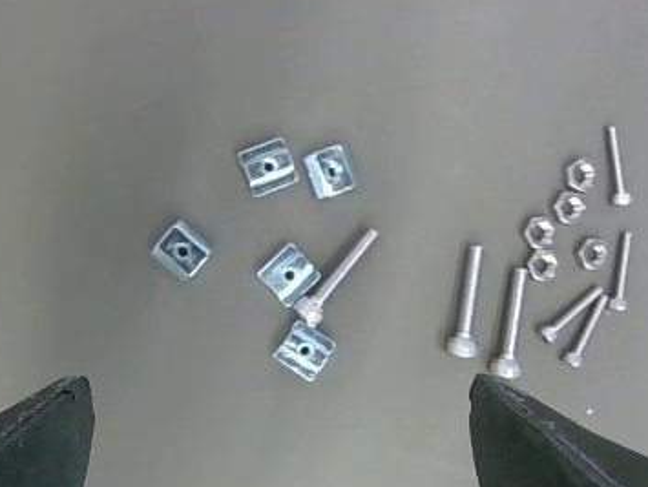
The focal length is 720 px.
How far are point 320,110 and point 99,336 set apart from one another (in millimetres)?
132

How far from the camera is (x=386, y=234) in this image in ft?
1.017

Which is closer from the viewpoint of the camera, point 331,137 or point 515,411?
point 515,411

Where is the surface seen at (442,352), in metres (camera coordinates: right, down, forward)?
(0.052, 0.048, 0.313)

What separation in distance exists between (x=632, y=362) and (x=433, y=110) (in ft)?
0.477

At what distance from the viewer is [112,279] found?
288mm

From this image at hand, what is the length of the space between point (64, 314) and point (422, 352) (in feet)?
0.500

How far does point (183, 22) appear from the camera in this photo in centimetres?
29.6

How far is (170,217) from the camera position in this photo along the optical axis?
0.962ft

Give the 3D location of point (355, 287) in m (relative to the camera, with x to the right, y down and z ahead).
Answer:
(0.013, 0.019, 0.307)

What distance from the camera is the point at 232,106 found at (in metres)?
0.299

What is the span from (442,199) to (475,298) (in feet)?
0.149

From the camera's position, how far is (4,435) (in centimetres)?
10.3

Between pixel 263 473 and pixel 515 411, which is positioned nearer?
pixel 515 411

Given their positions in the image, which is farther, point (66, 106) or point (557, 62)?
point (557, 62)

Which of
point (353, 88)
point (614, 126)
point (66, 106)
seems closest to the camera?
point (66, 106)

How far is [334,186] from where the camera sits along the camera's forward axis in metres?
0.304

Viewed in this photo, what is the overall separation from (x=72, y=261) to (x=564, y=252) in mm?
213

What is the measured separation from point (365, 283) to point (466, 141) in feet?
0.248

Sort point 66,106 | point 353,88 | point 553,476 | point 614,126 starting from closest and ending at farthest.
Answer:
point 553,476 → point 66,106 → point 353,88 → point 614,126

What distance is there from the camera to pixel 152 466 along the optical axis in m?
0.289

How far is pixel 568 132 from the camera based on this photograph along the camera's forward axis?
0.326m

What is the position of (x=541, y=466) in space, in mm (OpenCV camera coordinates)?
(32, 33, 106)
